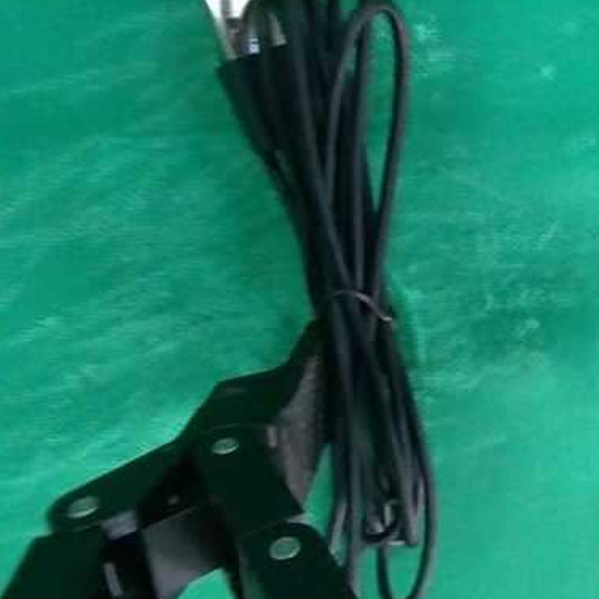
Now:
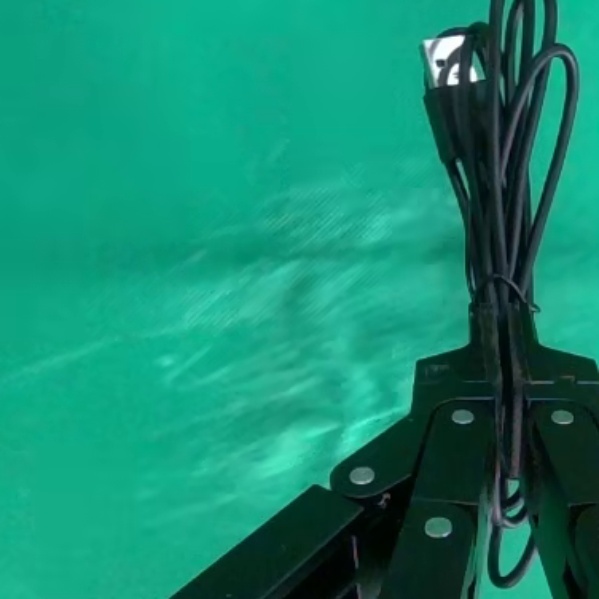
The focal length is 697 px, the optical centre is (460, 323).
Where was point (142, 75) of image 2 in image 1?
out of view
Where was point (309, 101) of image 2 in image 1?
out of view
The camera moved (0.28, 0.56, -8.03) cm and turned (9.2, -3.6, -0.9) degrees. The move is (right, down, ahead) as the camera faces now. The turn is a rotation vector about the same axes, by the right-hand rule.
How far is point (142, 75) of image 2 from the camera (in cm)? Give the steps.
Match in image 1: out of view, so can't triangulate
Depth by eye ≈ 20.7 cm
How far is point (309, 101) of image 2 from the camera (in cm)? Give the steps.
Match in image 1: out of view, so can't triangulate
Depth by eye ≈ 21.6 cm
